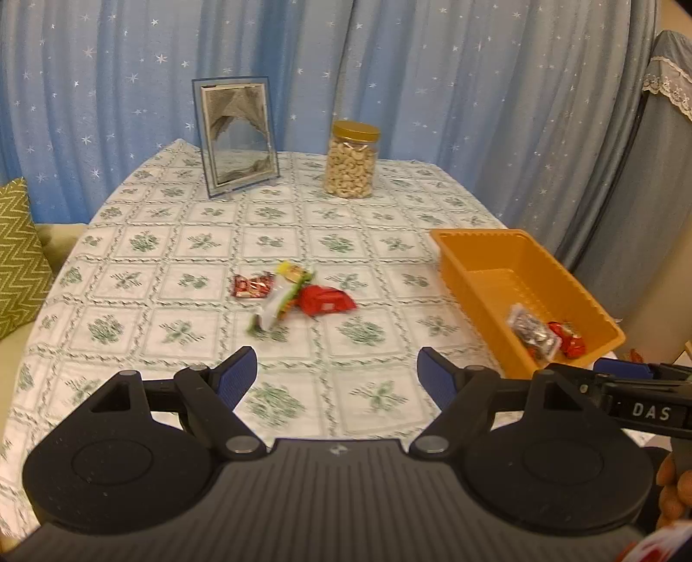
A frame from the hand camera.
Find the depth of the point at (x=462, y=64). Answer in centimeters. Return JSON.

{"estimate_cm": 78.5}

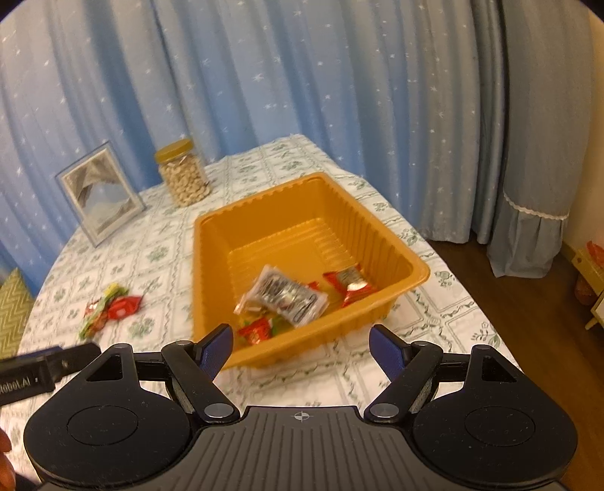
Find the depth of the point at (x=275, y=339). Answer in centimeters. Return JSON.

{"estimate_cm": 21.2}

